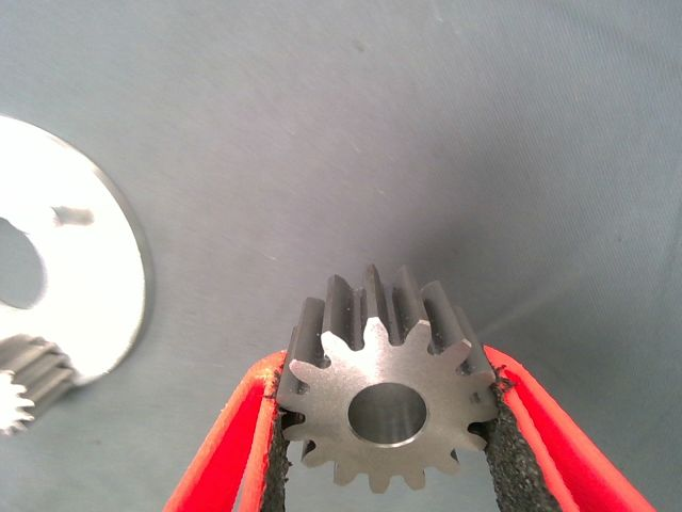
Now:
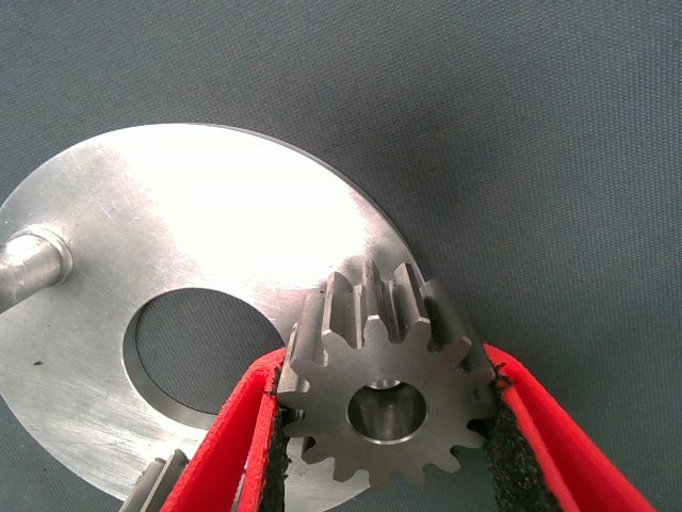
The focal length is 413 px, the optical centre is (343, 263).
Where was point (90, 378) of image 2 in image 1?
out of view
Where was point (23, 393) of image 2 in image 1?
out of view
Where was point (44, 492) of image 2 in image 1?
out of view
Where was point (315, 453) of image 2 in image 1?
on the gripper
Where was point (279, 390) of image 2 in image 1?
on the gripper
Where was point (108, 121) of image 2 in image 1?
out of view
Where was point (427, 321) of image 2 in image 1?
on the gripper
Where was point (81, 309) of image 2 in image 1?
out of view
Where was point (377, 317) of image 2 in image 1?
on the gripper
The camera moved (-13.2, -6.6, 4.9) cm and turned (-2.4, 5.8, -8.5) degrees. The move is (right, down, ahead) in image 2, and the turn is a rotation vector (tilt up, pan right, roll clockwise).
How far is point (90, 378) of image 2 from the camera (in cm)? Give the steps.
In image 1: out of view, so can't triangulate
Estimated depth ~ 12.0 cm
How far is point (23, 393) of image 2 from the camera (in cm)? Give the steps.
In image 1: out of view, so can't triangulate
Estimated depth ~ 12.3 cm
